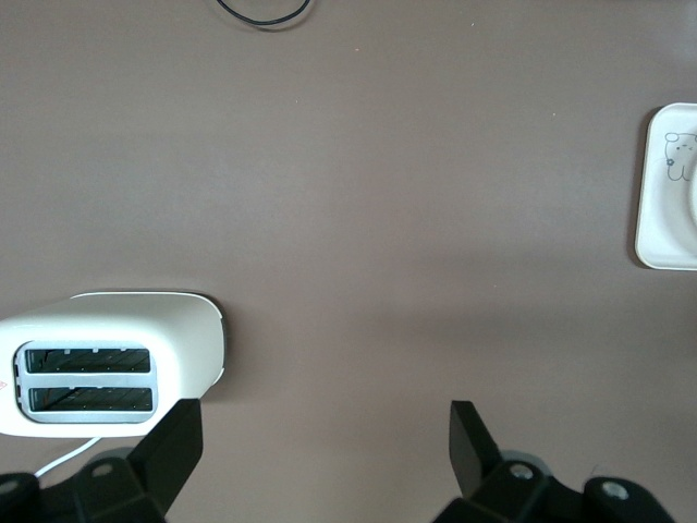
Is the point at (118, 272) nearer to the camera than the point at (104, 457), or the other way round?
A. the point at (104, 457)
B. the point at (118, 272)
A
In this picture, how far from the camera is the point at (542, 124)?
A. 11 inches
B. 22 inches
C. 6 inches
B
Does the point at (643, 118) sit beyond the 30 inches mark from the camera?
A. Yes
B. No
B
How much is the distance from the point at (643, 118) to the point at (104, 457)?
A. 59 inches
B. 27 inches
B
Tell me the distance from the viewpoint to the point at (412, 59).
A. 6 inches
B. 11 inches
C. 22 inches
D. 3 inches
C
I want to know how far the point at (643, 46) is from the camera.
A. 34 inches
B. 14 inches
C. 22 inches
C
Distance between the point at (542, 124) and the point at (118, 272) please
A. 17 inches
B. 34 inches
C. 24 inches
C
